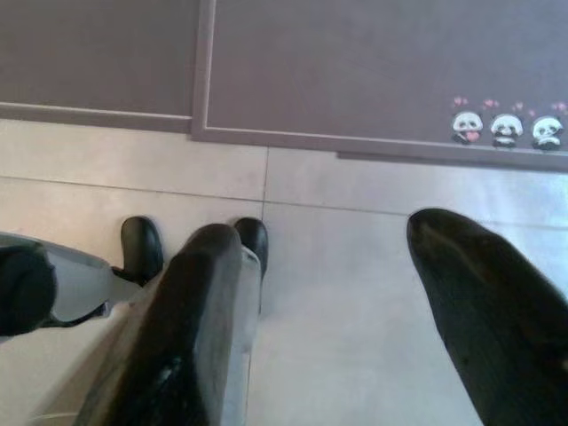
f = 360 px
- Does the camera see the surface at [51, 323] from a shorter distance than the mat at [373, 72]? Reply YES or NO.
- YES
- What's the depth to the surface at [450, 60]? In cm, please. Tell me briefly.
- In this image, the depth of the surface at [450, 60] is roughly 58.6 cm.
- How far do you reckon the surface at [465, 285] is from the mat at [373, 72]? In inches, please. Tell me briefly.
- The 3D distance between the surface at [465, 285] and the mat at [373, 72] comes to 23.0 in.
